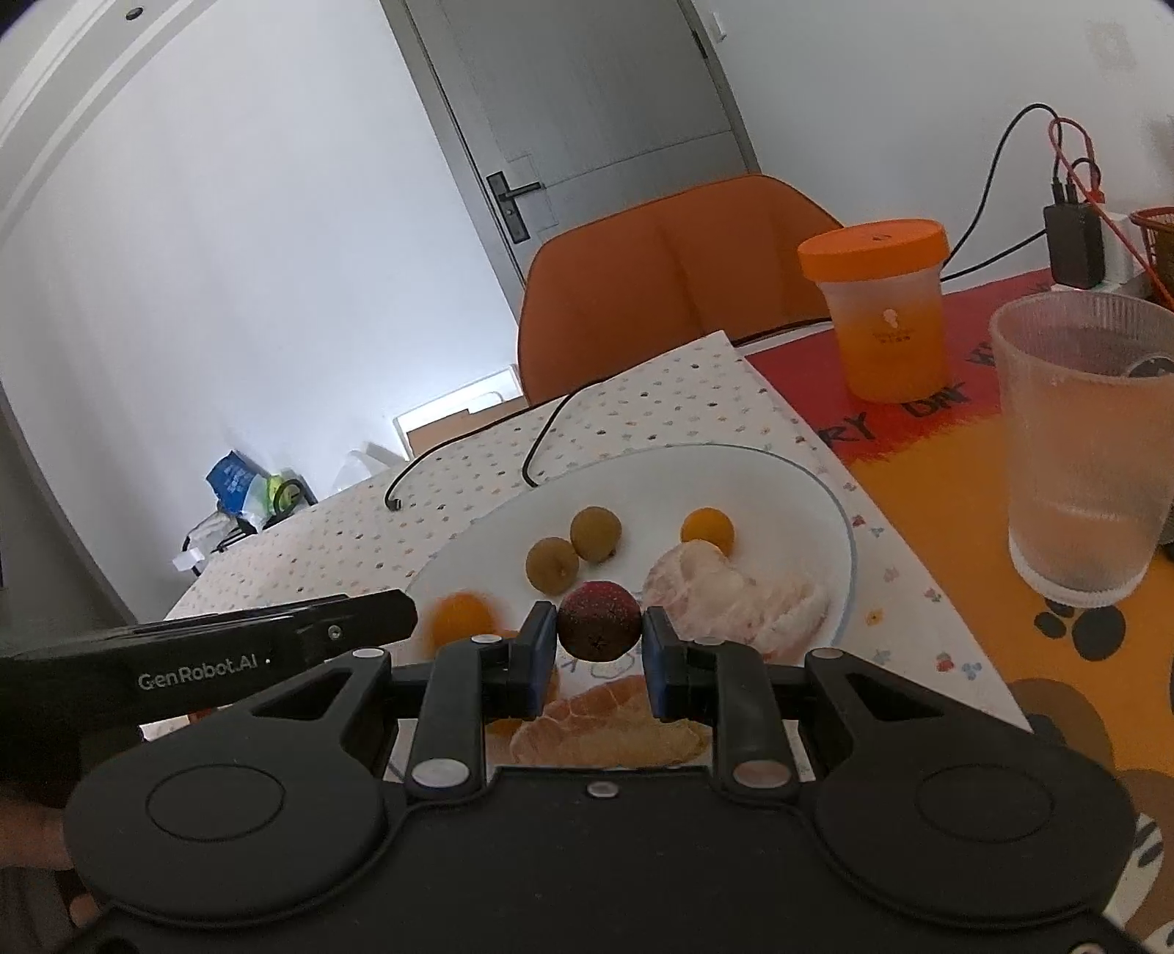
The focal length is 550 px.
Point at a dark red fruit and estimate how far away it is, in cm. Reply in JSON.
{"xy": [598, 620], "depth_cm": 13.2}
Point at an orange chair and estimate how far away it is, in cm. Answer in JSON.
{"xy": [675, 235], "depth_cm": 68.7}
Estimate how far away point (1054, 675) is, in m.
0.133
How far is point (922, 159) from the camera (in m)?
0.705
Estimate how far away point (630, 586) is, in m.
0.256
